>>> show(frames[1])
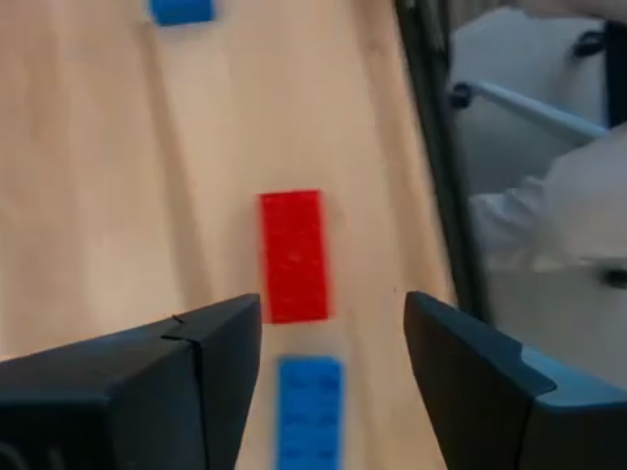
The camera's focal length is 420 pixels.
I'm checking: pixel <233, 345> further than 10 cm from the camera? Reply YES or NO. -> NO
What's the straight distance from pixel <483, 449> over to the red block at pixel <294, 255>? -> 14.3 cm
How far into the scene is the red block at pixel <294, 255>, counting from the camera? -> 20.7 cm
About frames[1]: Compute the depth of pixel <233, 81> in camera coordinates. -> 23.1 cm
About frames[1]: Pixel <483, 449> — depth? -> 7.1 cm
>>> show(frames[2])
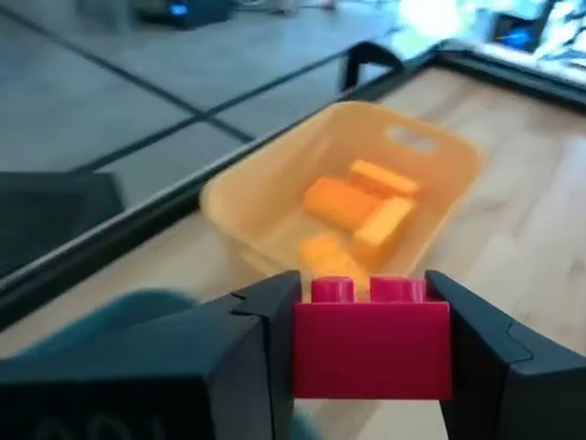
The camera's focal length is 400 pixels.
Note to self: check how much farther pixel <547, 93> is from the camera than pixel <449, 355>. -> 48.2 cm
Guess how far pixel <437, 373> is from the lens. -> 7.5 cm
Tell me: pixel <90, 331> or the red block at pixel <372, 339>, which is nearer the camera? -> The red block at pixel <372, 339>
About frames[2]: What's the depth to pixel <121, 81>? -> 242.2 cm
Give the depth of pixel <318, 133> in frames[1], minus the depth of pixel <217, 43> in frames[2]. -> -265.3 cm
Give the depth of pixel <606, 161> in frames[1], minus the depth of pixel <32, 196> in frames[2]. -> -28.7 cm
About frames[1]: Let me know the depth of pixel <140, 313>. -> 21.6 cm
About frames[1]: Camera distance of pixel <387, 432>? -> 22.4 cm
